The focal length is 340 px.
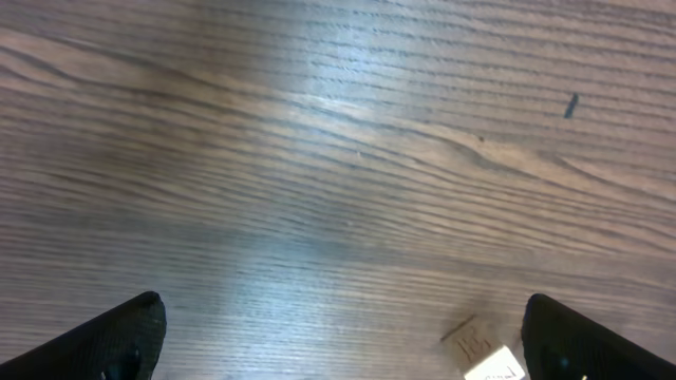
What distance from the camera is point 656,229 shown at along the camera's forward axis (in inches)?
9.23

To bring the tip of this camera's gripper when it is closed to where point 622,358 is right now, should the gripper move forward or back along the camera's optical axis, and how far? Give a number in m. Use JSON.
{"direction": "back", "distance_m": 0.034}

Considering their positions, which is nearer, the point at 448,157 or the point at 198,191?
the point at 198,191

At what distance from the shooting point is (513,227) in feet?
0.68

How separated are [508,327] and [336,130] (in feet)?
0.60

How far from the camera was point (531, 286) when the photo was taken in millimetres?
226

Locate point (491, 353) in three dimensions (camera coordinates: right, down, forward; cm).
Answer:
(8.8, 9.4, 19.7)

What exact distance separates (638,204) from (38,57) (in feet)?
1.10

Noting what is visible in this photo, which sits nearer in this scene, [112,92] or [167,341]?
[167,341]

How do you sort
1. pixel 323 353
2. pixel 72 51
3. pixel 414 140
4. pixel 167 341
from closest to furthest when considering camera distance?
pixel 167 341
pixel 72 51
pixel 414 140
pixel 323 353

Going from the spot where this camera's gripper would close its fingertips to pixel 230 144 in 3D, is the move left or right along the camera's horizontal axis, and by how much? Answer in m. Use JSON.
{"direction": "left", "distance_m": 0.050}

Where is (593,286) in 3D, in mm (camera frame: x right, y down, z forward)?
(178, 67, 238)

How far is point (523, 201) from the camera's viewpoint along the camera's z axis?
0.20m

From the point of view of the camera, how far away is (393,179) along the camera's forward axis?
0.18 metres

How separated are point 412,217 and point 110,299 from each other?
162mm

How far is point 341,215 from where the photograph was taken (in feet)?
0.60

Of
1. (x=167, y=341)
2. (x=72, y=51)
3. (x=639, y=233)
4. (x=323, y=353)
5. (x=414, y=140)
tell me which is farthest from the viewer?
(x=639, y=233)

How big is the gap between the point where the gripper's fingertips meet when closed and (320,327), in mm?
116

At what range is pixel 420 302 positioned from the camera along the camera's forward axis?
21.1 centimetres

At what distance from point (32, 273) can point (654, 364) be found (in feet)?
0.73

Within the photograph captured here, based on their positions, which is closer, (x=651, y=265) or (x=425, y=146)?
(x=425, y=146)

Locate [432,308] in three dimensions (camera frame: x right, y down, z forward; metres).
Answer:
(0.058, 0.074, 0.215)

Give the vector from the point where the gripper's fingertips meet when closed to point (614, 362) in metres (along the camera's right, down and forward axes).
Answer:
(0.051, -0.003, -0.034)

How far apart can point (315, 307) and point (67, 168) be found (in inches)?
5.48

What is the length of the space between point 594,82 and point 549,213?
0.08m

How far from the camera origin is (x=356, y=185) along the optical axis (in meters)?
0.18

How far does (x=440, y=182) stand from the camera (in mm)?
189
